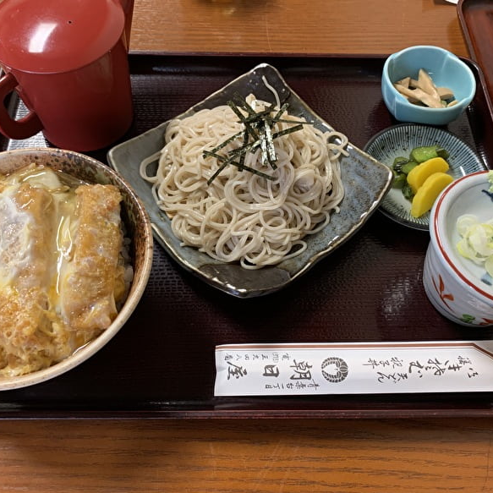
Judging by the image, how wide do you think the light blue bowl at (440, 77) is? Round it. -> 7 centimetres
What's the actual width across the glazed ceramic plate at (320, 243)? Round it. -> 18 centimetres
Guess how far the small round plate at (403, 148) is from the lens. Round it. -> 47 centimetres
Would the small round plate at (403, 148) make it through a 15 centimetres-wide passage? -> yes
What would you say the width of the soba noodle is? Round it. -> 13 centimetres
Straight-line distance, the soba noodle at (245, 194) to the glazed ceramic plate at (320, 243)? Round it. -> 6 centimetres
